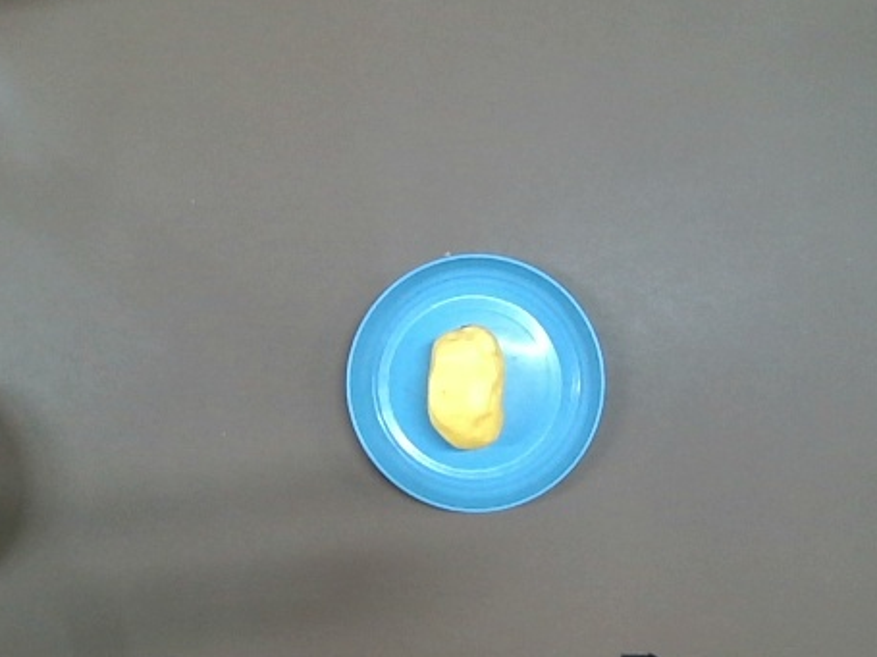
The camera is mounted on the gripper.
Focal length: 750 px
The span of the yellow potato from edge to edge is 5.4 centimeters.
The maximum extent of the yellow potato is roughly 9.0 centimeters.
